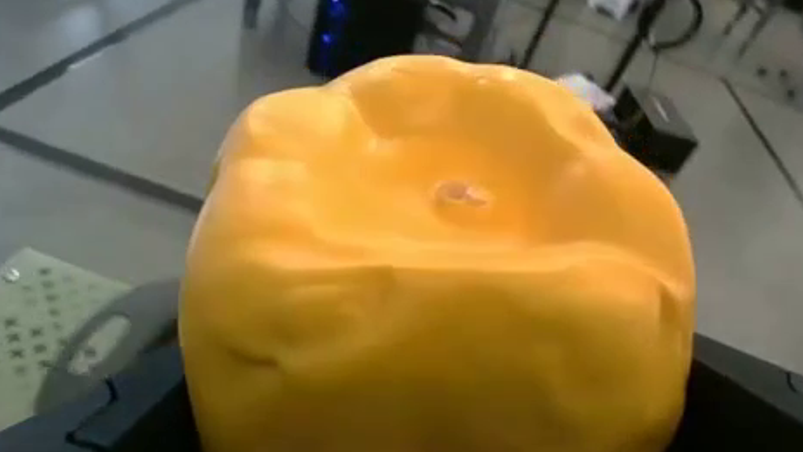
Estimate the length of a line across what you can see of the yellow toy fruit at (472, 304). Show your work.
True size ≈ 6.6 cm
Edge pixels: (180, 304), (694, 304)
Apparent size = 694 − 180 = 514 px
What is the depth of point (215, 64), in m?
2.554
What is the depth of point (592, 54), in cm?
384.2
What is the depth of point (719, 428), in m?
0.074
